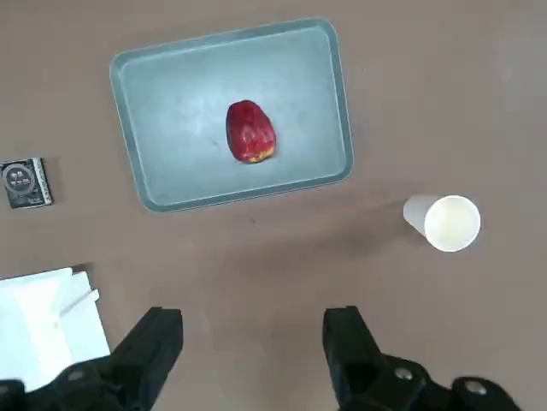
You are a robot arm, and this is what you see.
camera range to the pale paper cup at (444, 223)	0.448 metres
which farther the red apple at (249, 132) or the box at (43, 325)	The box
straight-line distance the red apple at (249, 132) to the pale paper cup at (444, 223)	0.294 metres
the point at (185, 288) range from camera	0.568 metres
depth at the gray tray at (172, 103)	0.515 metres
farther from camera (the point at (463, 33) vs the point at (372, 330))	The point at (372, 330)
